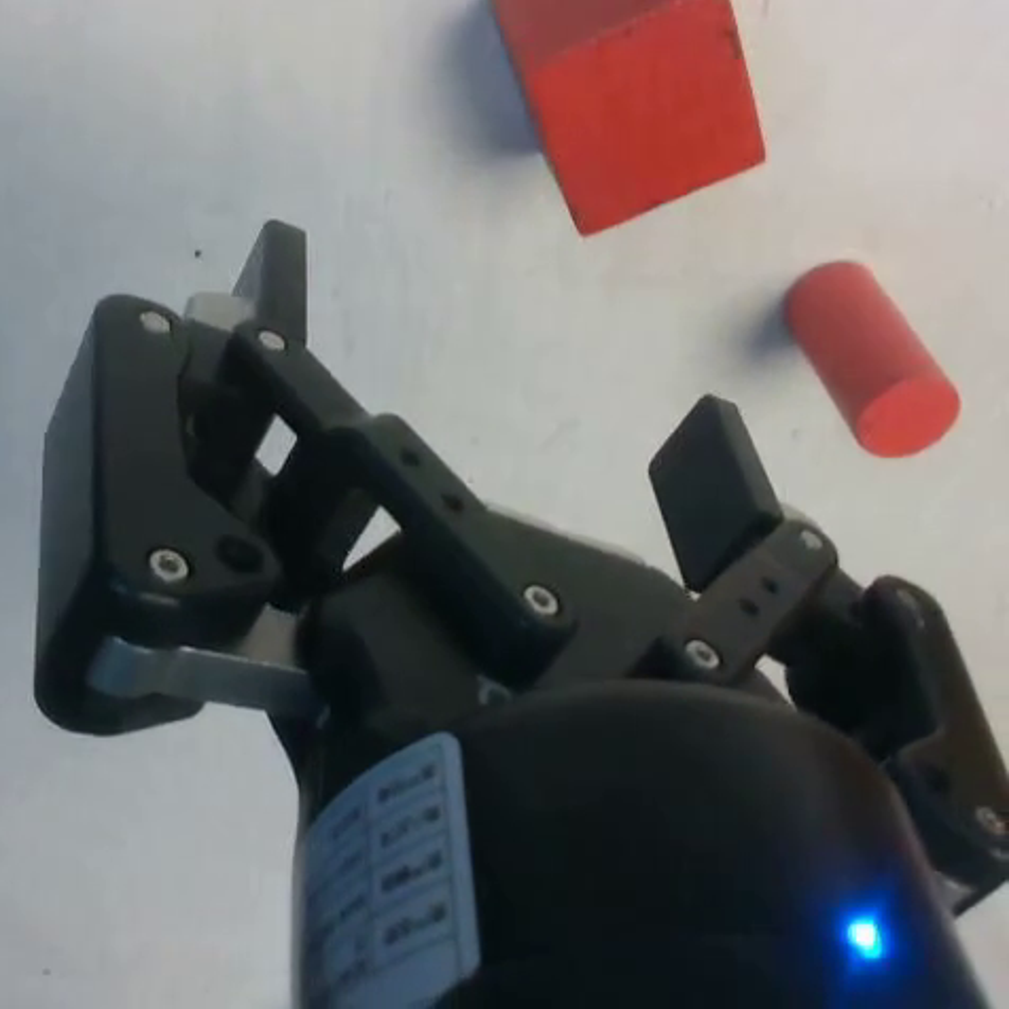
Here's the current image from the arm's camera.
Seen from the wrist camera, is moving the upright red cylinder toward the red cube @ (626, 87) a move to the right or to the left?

left

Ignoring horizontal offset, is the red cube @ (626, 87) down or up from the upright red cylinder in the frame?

up

